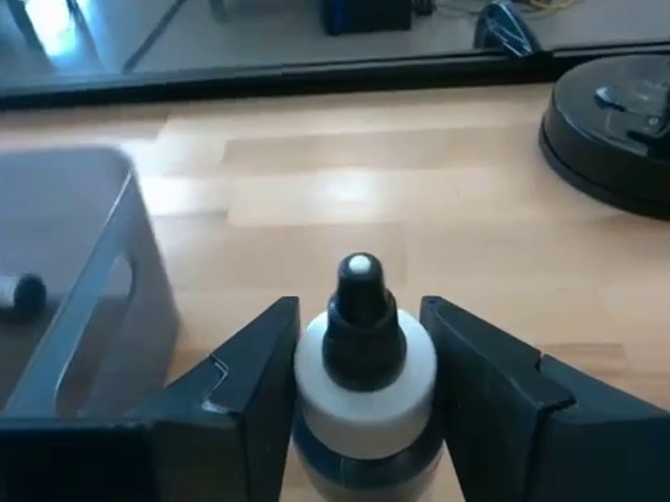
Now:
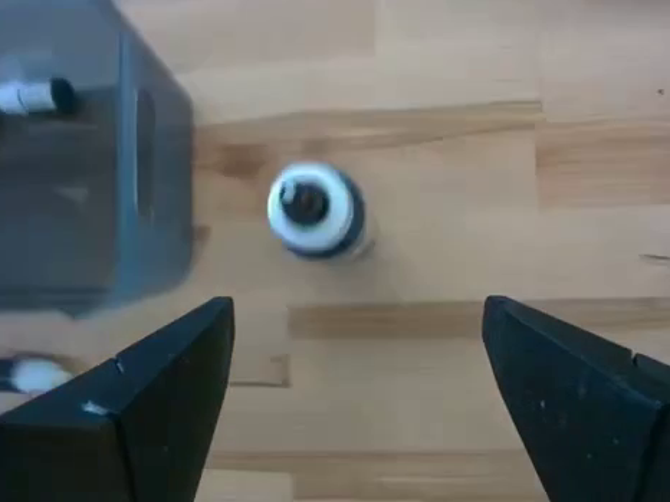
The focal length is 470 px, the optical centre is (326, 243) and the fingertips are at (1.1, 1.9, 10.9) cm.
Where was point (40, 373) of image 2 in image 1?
out of view
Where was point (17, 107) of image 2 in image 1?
out of view
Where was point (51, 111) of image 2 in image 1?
[6, 310]
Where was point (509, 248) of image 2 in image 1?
out of view
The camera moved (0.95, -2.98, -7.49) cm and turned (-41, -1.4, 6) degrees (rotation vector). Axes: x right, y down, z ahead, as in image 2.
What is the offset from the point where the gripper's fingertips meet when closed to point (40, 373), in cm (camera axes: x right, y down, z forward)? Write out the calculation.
Same point in image 1: out of view, so can't triangulate
Depth ≈ 25.7 cm
Right of the camera ≈ -15.8 cm
Down from the camera ≈ 7.2 cm
From the fingertips = (right, down, depth) − fingertips = (-15.8, 7.2, 25.7) − (1.1, 1.9, 10.9) = (-16.9, 5.3, 14.8) cm
Between the fingers? no
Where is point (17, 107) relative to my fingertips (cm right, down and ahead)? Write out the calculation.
Same point in image 1: out of view, so can't triangulate
Depth ≈ 26.5 cm
Right of the camera ≈ -17.6 cm
Down from the camera ≈ -7.8 cm
From the fingertips = (right, down, depth) − fingertips = (-17.6, -7.8, 26.5) − (1.1, 1.9, 10.9) = (-18.7, -9.7, 15.6) cm
Between the fingers? no
